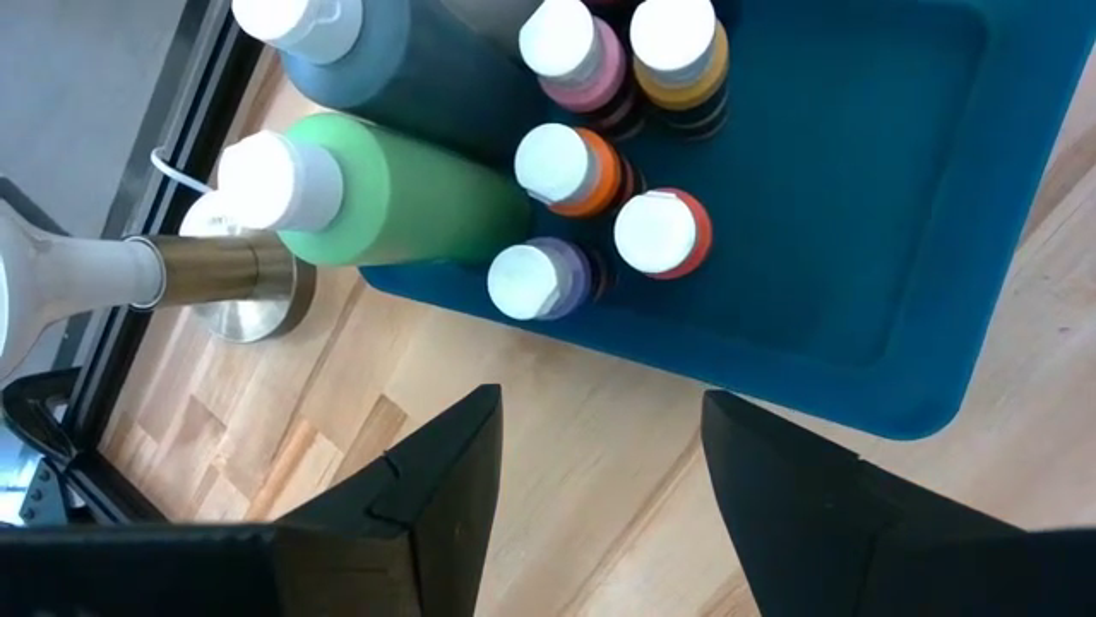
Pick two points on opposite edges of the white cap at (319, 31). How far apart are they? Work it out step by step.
Actual span ≈ 3.0 cm
Edges: (245, 31), (360, 31)
Apparent span = 360 - 245 = 115 px
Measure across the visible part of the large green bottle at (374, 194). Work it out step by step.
Actual span ≈ 4.5 cm
Edges: (351, 265), (395, 135)
Apparent span = √((395 - 351)² + (265 - 135)²) = 137 px
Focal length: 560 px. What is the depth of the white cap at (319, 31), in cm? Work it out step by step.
Distance = focal length · actual span / apparent span = 560 · 3.0 / 115 = 14.6 cm
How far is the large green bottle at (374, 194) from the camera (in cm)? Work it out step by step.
Distance = focal length · actual span / apparent span = 560 · 4.5 / 137 = 18.4 cm
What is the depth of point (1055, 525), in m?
0.242
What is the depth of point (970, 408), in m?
0.248
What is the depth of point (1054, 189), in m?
0.231
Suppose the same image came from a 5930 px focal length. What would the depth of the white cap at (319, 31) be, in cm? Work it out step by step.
Distance = focal length · actual span / apparent span = 5930 · 3.0 / 115 = 154.7 cm
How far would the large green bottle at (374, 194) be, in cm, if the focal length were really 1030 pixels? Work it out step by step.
Distance = focal length · actual span / apparent span = 1030 · 4.5 / 137 = 33.8 cm
